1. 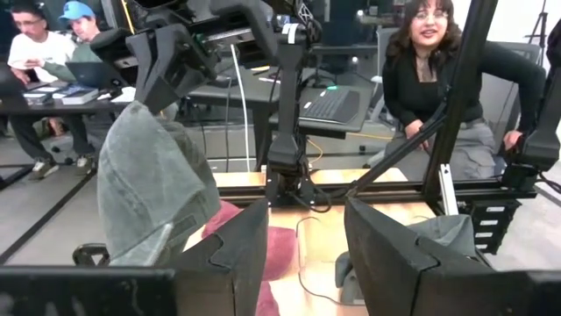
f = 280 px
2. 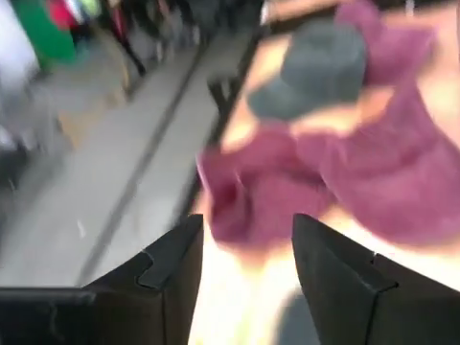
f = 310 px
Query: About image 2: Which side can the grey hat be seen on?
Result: right
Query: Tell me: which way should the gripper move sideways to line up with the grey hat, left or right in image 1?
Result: left
